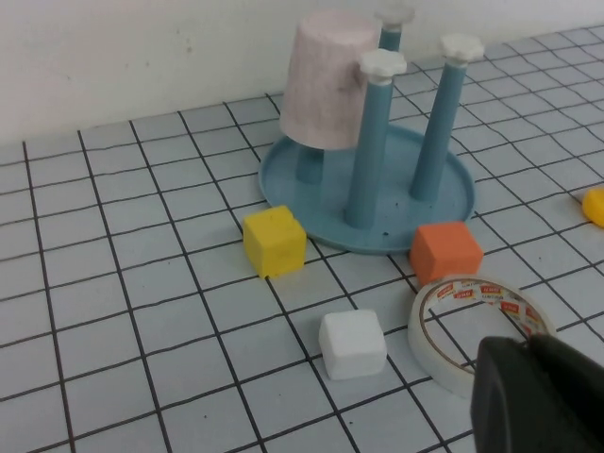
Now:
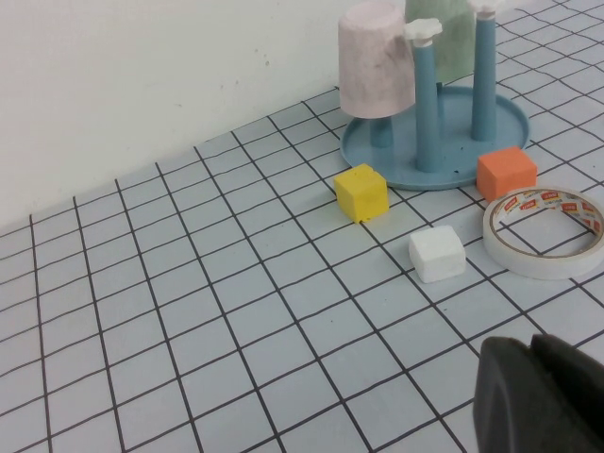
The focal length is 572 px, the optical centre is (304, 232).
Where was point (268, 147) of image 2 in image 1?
[172, 152]
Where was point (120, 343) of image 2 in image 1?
out of view
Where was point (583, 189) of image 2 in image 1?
[526, 285]
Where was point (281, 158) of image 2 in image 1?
[185, 169]
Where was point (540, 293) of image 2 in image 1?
[465, 419]
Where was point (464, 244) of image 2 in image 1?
[385, 333]
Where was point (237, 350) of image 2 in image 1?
[68, 441]
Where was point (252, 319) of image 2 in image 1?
[98, 396]
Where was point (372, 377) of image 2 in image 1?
out of view
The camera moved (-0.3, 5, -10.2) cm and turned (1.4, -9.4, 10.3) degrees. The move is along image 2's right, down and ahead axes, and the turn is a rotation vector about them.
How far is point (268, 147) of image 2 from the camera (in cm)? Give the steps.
Match in image 1: (172, 152)
Lens distortion: small
Corrected for the turn = (172, 152) rotated by (-1.4, 9.4, -10.3) degrees = (257, 184)
Shift in y = 184 - 147 = 37 px
Pixels from centre = 184 - 232 = -48 px
Depth = (focal length · move down - pixels from centre · move ahead) / shift = (572 · 5 - (-48) · (-10.2)) / 37 = (2860 - 489.6) / 37 = 2370.4 / 37 = 64.1 cm
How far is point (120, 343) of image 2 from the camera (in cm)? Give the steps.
Match in image 1: out of view, so can't triangulate
Depth ≈ 45.5 cm
